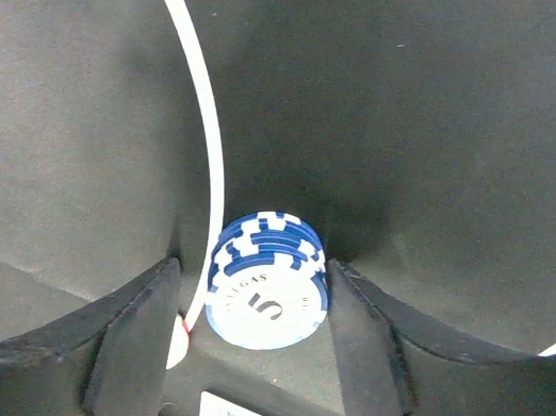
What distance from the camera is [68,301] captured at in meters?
0.150

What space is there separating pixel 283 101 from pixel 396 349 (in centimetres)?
7.4

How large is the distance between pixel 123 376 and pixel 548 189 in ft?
0.465

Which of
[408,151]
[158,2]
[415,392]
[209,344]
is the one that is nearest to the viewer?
[415,392]

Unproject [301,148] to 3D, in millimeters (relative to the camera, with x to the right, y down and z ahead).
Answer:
(7, -18, 129)

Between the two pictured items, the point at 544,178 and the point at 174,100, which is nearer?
the point at 174,100

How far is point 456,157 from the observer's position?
135mm

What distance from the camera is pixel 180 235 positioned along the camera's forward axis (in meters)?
0.141

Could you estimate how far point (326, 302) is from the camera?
132 mm

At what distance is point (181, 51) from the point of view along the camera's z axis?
112 millimetres

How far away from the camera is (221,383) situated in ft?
0.584

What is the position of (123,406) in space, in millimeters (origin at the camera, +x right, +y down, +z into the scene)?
(-32, 42, 85)

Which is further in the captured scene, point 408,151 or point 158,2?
point 408,151

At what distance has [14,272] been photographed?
0.142 meters

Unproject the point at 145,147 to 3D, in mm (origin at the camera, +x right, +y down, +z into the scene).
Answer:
(-40, -18, 124)

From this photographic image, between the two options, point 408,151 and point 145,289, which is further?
point 408,151

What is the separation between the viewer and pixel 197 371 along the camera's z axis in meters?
0.173

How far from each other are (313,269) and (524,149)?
0.077 m

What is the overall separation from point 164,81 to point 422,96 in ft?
0.242

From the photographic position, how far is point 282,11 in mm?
109

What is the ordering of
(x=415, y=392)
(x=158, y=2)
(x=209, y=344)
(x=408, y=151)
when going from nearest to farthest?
(x=415, y=392) < (x=158, y=2) < (x=408, y=151) < (x=209, y=344)

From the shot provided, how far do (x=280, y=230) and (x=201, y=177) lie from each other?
0.098ft

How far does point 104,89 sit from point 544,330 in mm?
191
